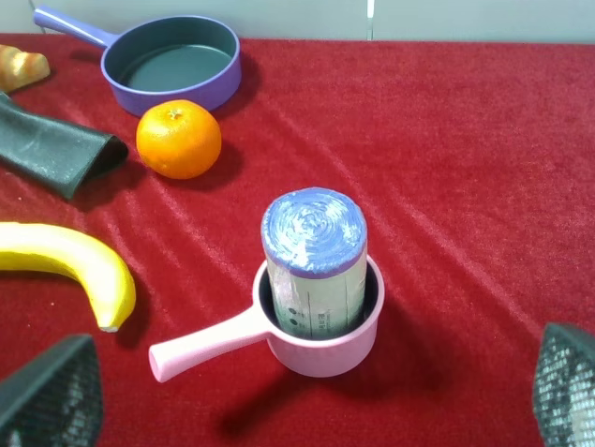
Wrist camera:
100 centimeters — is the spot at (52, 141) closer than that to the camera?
yes

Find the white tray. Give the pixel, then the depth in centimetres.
I'd need a view that shows the white tray, and this one doesn't.

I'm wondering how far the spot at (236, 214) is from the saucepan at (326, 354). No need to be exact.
about 18 centimeters

